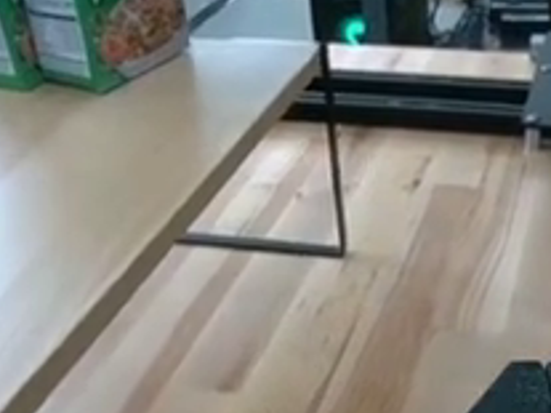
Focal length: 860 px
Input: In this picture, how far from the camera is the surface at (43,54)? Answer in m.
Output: 0.487 m
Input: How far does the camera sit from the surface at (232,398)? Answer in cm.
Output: 48.4 cm
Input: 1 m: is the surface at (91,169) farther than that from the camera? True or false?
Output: false
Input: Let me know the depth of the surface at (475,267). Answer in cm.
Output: 55.7 cm
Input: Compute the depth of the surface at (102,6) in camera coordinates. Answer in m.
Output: 0.466 m
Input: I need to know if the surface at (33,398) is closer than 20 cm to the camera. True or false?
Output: false
